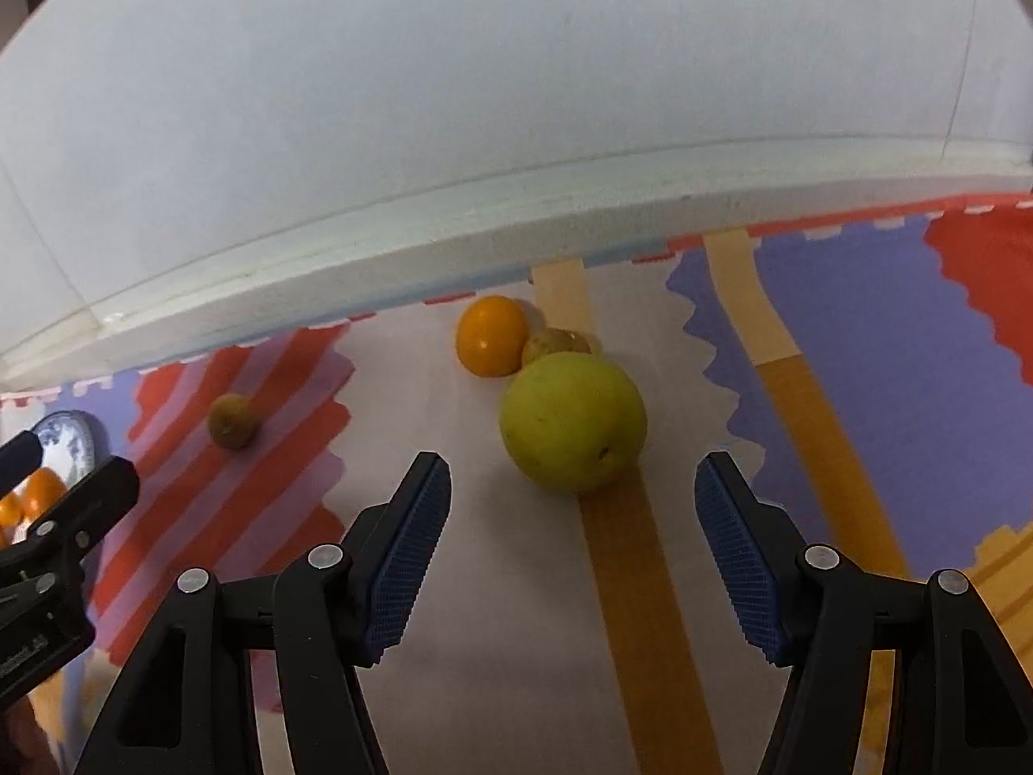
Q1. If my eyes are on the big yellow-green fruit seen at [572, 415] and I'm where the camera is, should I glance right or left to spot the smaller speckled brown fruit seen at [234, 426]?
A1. left

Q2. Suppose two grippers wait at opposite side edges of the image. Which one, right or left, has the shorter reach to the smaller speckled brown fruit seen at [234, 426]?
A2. left

